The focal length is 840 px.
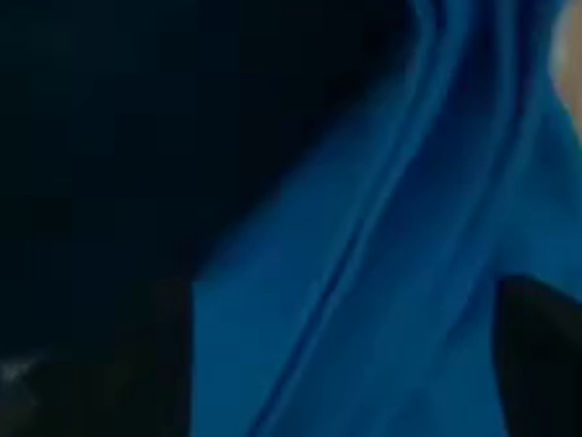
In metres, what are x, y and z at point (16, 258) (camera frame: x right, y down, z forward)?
(-0.069, 0.010, 0.213)

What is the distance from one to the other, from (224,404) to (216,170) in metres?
0.056

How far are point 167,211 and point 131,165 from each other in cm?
1.4

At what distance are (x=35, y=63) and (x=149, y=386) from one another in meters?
0.143

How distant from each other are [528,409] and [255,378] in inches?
4.45

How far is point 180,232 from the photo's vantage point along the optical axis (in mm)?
207

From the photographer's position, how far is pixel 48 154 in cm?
20.6

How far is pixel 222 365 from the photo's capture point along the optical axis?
20.5 cm

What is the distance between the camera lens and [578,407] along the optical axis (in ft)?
0.277

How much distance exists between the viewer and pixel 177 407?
3.66 inches

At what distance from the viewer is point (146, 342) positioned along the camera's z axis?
0.084m

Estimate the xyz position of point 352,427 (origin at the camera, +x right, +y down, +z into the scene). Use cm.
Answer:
(1.5, 5.0, 20.5)

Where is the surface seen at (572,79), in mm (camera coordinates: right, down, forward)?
(121, -60, 360)

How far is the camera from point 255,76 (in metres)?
0.196

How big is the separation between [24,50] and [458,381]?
0.136m

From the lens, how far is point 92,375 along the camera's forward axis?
76 mm

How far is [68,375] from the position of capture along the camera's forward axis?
2.99 inches

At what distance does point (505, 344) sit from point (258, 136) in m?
0.108
